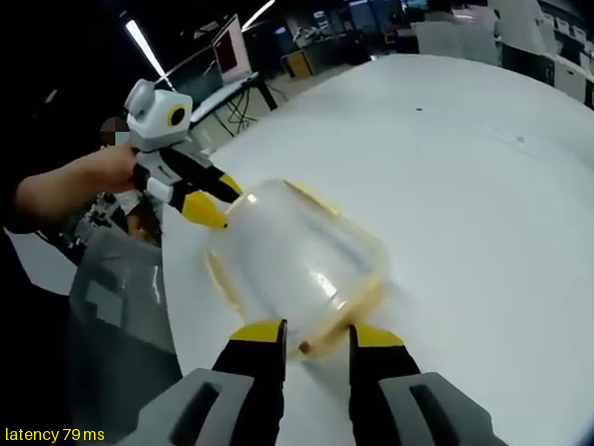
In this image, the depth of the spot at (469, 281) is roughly 6 in.
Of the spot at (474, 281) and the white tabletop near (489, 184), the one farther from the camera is the white tabletop near (489, 184).
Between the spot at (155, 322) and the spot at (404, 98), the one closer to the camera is the spot at (155, 322).
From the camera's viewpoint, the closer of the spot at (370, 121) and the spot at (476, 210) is the spot at (476, 210).
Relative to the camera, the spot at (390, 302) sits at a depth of 7 in.
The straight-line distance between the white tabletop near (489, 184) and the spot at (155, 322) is 22 in.
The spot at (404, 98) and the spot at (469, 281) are 17 in apart.
